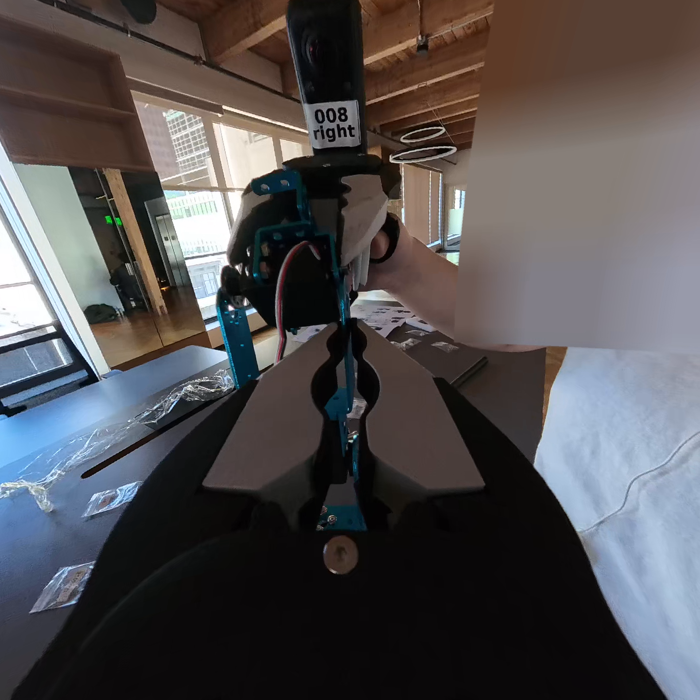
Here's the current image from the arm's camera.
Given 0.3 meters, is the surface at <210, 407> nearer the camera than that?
No.
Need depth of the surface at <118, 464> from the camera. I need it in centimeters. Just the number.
47.3
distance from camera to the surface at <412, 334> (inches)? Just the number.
33.9
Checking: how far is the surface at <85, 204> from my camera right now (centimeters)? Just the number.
231.5
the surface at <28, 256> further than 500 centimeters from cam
No.
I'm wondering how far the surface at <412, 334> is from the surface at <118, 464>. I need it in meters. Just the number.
0.716
